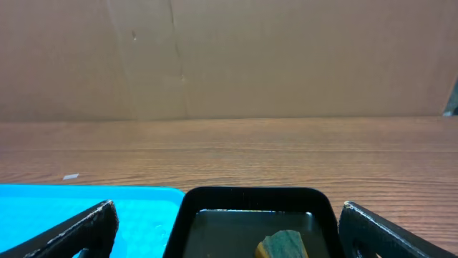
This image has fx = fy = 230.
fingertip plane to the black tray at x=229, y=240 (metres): 0.14
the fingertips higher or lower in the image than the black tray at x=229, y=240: higher
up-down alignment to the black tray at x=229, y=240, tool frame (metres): 0.18 down
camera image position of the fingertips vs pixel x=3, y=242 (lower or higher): higher
